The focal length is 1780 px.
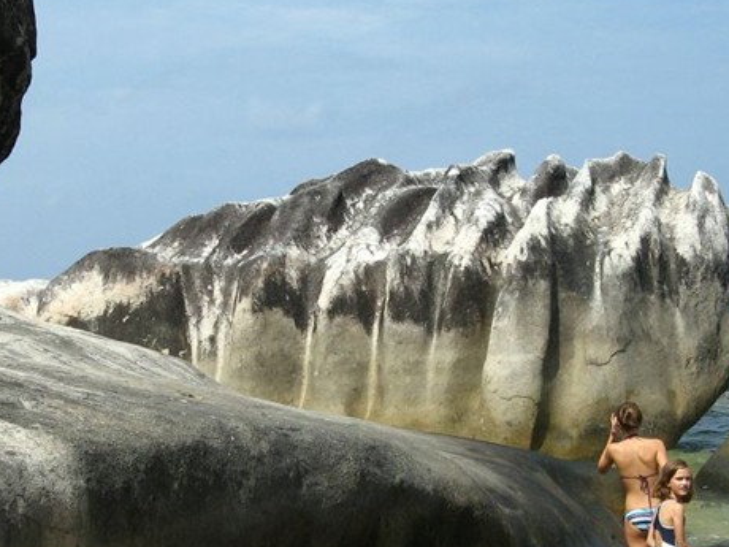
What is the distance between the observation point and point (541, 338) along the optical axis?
1372 cm

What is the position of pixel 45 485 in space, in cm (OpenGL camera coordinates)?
(-74, -49, -411)

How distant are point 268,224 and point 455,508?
352 inches

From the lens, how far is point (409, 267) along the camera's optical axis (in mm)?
14008

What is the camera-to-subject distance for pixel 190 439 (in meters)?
4.82

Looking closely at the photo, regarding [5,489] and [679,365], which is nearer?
[5,489]

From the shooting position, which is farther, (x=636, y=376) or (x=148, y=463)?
(x=636, y=376)

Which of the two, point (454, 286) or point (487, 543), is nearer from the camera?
point (487, 543)

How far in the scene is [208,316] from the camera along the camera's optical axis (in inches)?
572

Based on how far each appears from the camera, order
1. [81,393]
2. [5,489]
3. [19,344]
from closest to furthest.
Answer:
[5,489] < [81,393] < [19,344]

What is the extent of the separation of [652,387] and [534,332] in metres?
1.08

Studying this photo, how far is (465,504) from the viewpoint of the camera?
623 centimetres

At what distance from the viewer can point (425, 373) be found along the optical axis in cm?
1389

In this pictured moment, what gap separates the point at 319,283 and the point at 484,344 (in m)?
1.42

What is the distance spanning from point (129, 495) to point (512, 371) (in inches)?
373

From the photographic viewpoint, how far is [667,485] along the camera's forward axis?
8154 mm

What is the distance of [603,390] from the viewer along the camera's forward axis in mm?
13821

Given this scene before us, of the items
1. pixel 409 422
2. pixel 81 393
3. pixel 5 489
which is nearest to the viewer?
pixel 5 489

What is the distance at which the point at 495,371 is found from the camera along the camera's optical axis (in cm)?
1379

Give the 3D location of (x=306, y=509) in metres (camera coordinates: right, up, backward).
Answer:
(-0.17, -0.70, -5.26)

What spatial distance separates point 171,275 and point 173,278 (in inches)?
1.2

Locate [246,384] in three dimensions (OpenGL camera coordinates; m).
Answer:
(-0.95, -0.90, -14.35)

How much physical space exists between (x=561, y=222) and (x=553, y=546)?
23.7 feet
